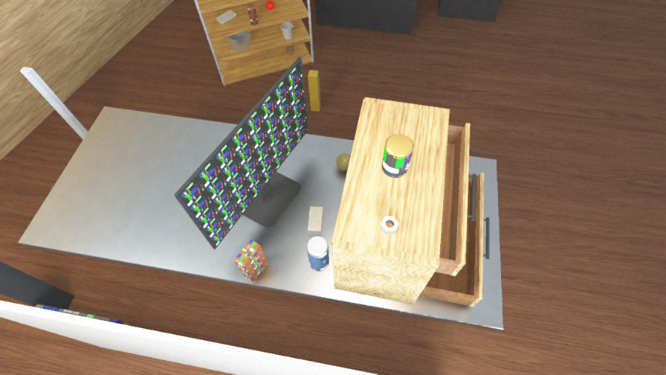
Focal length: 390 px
<question>As seen in the photo, which lies farther from the camera: the can at (397, 155) or the box at (251, 260)?</question>
<answer>The box is more distant.</answer>
<question>Which has the lower depth value, the monitor at (250, 164) or the nut at (390, 221)?</question>
<answer>The nut, by the look of it.</answer>
<question>the depth at the spot at (323, 332)? No need to be exact.</question>
<answer>About 2.0 meters.</answer>
<question>Give the depth of the spot at (225, 189) relative to the camera. No need to be exact.</question>
<answer>That's 1.2 meters.</answer>
<question>Let me know how far beyond the spot at (325, 257) the spot at (94, 135) sits along the viewing direction. No need to be exact.</question>
<answer>The spot at (94, 135) sits 0.4 meters further back.</answer>
<question>distance from the box at (251, 260) to the monitor at (250, 164)? No need to be exact.</question>
<answer>My estimate is 0.3 meters.</answer>
<question>Next: the spot at (112, 221) or the spot at (521, 364), which is closer to the camera?</question>
<answer>I'd say the spot at (112, 221).</answer>
